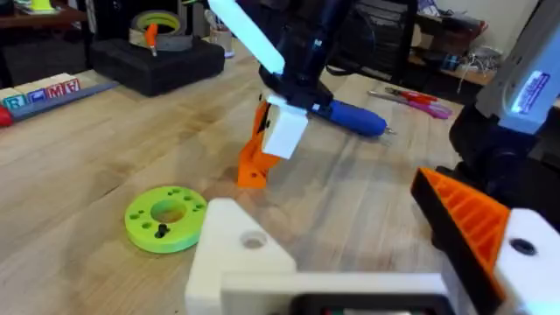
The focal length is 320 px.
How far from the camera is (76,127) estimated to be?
0.489m

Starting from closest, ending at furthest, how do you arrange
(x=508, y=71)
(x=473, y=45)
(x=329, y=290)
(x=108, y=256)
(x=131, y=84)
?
1. (x=329, y=290)
2. (x=108, y=256)
3. (x=508, y=71)
4. (x=131, y=84)
5. (x=473, y=45)

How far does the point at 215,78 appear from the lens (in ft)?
2.401

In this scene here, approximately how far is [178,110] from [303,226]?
13.04 inches

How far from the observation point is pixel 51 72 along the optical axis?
229.5cm

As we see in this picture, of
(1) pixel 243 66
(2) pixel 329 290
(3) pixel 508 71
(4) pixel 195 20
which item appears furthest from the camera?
(4) pixel 195 20

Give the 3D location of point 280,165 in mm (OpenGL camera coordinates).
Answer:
(4, -8, -494)

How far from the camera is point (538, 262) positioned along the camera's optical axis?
9.3cm

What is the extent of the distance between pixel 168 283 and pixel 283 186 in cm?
20.4

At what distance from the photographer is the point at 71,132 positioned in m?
0.477

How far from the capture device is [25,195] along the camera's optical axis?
0.365 m

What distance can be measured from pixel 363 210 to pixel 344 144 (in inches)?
6.70

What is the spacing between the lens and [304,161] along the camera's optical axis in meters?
0.514

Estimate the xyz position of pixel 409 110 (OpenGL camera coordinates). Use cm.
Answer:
(31.7, 12.0, -76.3)

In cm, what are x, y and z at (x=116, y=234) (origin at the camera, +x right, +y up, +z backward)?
(-17.2, -7.8, -34.1)

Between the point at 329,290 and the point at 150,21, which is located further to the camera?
the point at 150,21

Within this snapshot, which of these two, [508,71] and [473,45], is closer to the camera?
[508,71]

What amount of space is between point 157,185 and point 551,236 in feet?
1.294

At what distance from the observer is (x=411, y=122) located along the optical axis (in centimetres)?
70.7

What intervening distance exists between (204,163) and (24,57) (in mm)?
2800

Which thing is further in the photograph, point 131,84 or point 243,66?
point 243,66

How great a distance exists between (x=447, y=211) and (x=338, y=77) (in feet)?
2.638

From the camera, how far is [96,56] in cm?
62.6
